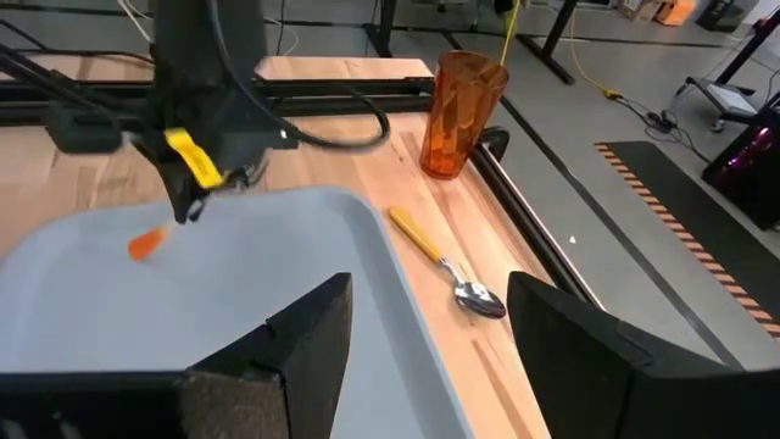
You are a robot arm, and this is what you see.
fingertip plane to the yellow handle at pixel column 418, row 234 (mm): 353
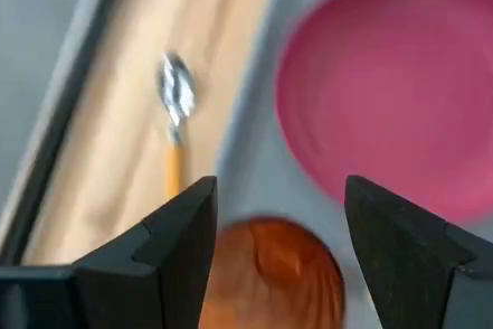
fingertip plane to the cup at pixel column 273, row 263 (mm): 189
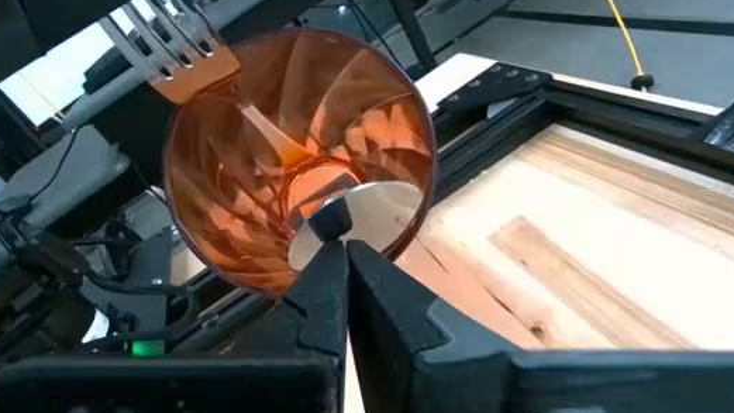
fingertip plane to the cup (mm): 48
